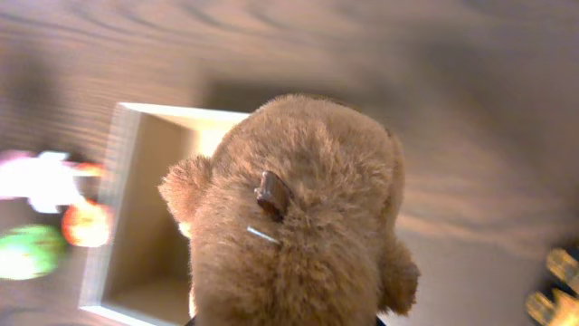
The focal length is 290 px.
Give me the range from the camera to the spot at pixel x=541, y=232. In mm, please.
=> Around 273 millimetres.
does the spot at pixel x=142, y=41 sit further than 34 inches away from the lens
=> no
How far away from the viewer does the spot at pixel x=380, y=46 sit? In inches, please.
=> The camera is 12.9 inches from the spot at pixel x=380, y=46.
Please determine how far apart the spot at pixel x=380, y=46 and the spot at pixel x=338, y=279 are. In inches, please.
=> I get 12.3 inches.
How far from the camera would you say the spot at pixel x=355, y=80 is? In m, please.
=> The depth is 0.329 metres.
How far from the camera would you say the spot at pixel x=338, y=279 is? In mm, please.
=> About 73 millimetres.
